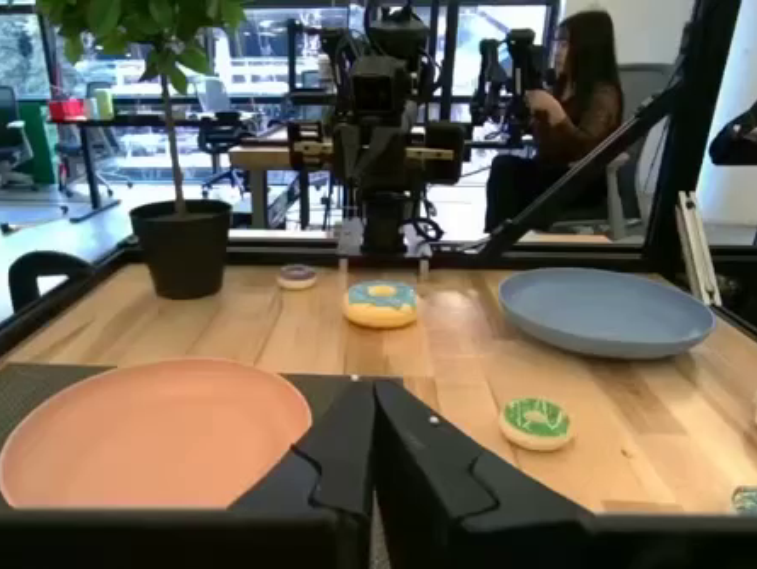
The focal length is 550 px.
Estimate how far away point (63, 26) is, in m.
0.526
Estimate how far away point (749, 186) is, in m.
3.131
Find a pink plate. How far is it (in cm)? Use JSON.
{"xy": [164, 433], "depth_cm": 39.0}
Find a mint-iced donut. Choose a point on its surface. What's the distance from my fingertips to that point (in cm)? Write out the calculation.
Where the fingertips would meet: pixel (376, 408), depth ≈ 11.0 cm
Mint-iced donut: pixel (380, 300), depth ≈ 57.4 cm
Forward = object depth − fingertip depth = 57.4 − 11.0 = 46.4 cm
Right of the fingertips ≈ 4.6 cm
Down from the fingertips ≈ -3.1 cm
Straight-line distance = √(forward² + right² + down²) = √(46.4² + 4.6² + (-3.1)²) = 46.7 cm
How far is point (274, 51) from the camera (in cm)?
381.9
